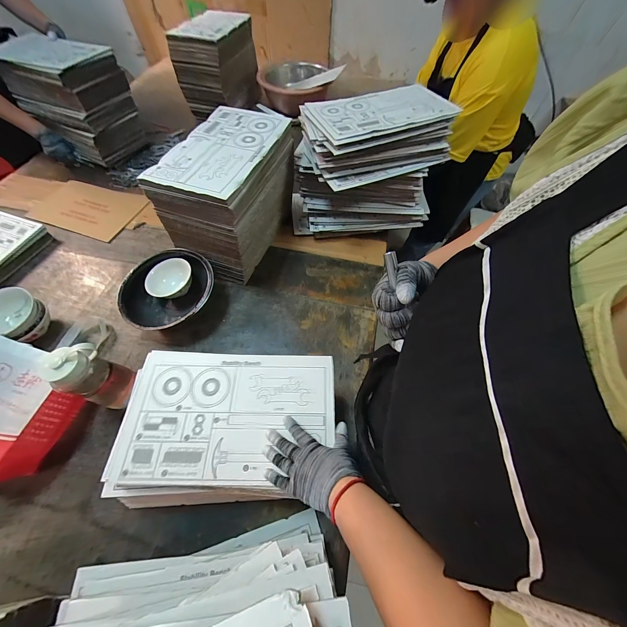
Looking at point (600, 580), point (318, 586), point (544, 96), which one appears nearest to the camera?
point (600, 580)

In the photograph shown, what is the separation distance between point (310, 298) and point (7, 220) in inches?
41.94

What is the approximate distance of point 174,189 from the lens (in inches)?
22.65

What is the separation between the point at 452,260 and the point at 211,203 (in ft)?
1.662

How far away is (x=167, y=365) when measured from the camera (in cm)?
53.1

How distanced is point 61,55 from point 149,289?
0.969 m

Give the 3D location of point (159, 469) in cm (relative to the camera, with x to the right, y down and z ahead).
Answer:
(-25.7, 26.0, 44.1)

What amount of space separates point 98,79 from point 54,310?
90.4 centimetres

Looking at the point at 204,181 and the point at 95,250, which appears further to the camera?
the point at 95,250

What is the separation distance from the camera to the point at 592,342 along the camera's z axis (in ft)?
0.479

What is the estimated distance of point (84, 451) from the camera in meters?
0.592

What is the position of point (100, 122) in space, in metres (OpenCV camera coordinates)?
(-0.849, -0.762, 1.053)

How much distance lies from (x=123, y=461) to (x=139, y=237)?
30.05 inches

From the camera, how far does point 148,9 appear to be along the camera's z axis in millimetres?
1543

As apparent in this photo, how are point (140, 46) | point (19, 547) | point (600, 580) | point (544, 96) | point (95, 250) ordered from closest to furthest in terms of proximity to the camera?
1. point (600, 580)
2. point (19, 547)
3. point (95, 250)
4. point (544, 96)
5. point (140, 46)

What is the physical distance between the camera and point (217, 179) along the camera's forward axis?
592mm

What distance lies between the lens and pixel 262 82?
1.273 m

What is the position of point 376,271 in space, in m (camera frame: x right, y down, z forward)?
(0.204, -0.135, 0.848)

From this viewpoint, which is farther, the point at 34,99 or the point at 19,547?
the point at 34,99

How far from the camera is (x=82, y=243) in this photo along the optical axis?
899 millimetres

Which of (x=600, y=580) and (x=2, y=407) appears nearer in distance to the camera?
(x=600, y=580)

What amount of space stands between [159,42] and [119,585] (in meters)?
2.631

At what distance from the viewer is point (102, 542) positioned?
1.679 feet
